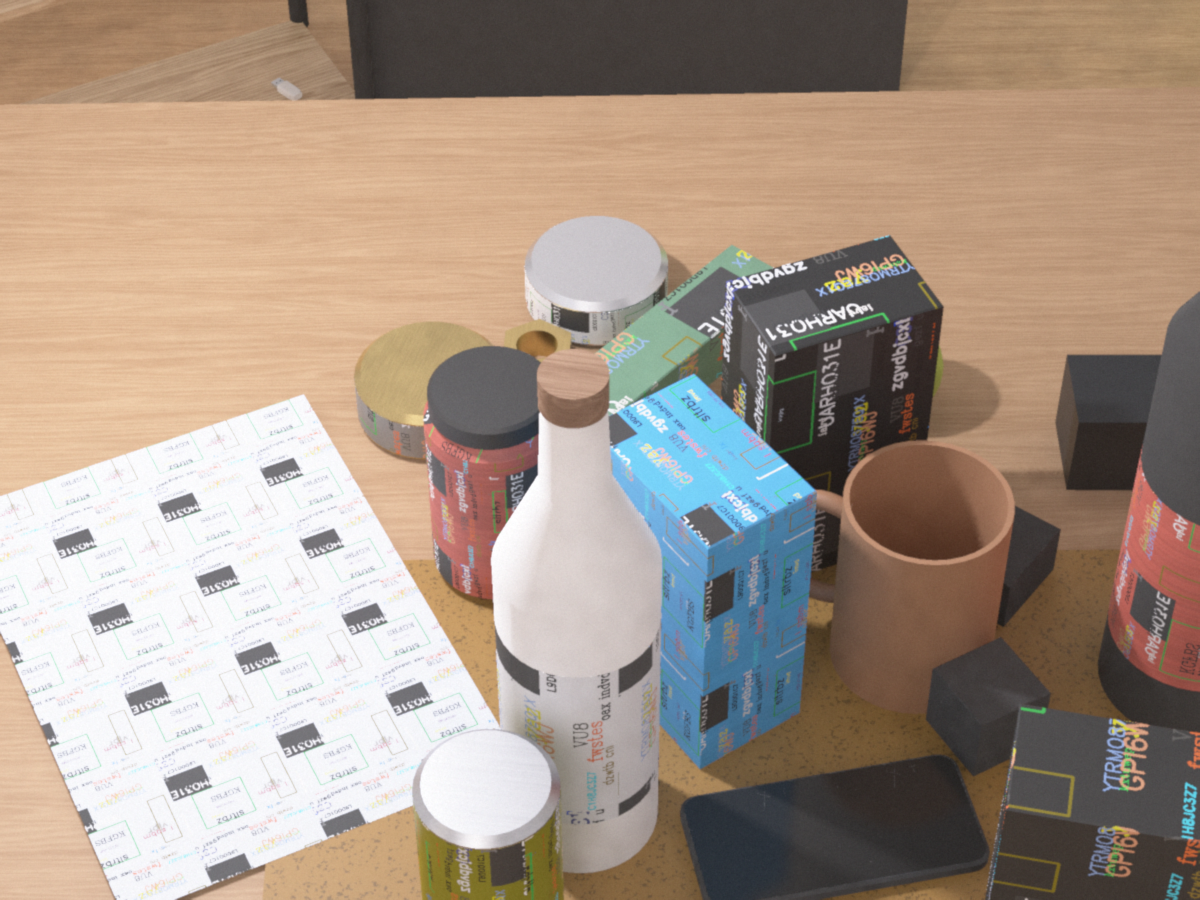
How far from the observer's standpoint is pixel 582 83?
110.47 inches

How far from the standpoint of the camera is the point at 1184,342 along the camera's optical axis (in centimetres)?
115.1

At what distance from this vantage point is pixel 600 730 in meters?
1.165

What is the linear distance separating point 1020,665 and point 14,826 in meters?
0.508

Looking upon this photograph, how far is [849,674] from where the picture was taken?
1.316 metres

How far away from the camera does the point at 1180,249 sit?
61.66 inches

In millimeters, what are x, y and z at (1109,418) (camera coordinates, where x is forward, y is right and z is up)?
(1388, 277, 17)

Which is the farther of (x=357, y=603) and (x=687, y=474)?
(x=357, y=603)

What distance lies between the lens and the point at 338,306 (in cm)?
153.4

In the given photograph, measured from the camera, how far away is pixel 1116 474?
1.415 m

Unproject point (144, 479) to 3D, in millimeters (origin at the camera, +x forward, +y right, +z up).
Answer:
(1430, -255, -17)

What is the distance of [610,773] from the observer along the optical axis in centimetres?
119.1

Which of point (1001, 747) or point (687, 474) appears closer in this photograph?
point (687, 474)

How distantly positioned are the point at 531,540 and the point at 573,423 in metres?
0.073

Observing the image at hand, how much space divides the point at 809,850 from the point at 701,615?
134 mm

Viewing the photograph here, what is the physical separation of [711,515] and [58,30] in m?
1.927

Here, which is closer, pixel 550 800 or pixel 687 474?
pixel 550 800
